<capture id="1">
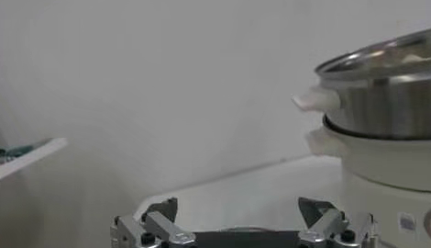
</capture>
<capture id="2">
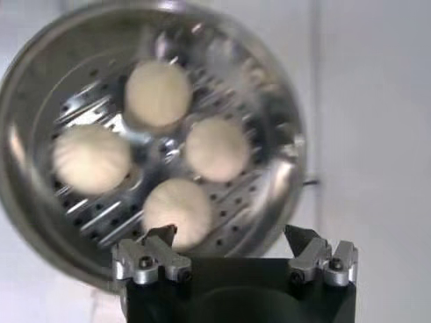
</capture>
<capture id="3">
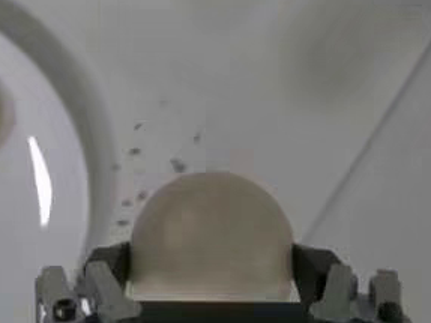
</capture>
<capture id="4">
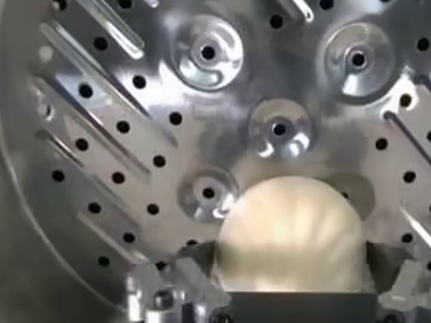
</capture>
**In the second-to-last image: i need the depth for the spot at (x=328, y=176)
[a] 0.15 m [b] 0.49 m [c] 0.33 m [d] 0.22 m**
b

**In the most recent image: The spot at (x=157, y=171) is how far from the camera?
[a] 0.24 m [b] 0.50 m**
a

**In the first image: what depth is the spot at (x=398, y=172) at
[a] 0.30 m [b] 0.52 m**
a

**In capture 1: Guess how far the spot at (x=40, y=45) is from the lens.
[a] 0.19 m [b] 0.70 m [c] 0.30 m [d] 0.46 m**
b

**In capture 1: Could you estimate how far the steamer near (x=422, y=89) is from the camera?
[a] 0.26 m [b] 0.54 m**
a

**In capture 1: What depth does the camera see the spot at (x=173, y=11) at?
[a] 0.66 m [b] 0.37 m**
a

